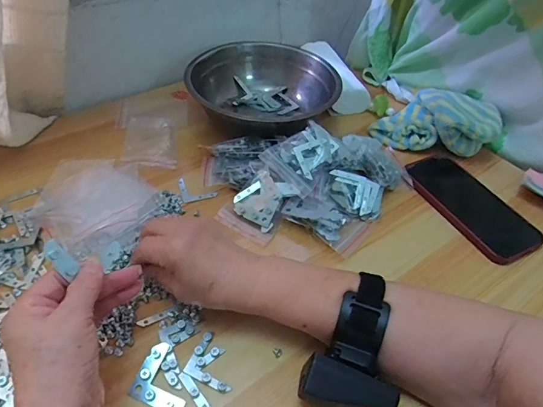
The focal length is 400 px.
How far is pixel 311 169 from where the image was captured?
1.479 ft

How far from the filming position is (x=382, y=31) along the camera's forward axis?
2.116ft

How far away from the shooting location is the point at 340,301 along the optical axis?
312mm

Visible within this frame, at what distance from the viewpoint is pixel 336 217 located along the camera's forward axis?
0.440 meters

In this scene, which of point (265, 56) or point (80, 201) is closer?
point (80, 201)

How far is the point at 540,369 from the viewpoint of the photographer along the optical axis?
26.6cm

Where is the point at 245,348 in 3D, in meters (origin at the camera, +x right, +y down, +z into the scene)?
(-0.023, 0.127, 0.345)

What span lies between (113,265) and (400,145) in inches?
15.80

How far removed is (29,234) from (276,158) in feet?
0.909

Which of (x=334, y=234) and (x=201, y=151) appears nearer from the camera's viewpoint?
(x=334, y=234)

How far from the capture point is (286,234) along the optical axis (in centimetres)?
45.8

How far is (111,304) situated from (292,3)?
611mm

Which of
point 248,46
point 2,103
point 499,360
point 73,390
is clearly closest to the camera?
point 73,390

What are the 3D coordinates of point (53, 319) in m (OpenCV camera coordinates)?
(-0.138, 0.073, 0.244)

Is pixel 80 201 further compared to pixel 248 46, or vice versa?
pixel 248 46

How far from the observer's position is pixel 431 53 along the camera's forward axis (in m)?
0.594

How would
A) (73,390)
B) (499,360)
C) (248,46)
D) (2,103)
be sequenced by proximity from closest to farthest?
(73,390), (499,360), (2,103), (248,46)

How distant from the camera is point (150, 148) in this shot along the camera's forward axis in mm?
516

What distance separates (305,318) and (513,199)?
0.331 metres

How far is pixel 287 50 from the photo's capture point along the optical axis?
0.631m

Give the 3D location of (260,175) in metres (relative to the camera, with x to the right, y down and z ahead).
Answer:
(-0.013, -0.033, 0.460)

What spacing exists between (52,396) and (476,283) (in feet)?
1.280

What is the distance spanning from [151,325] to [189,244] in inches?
3.65
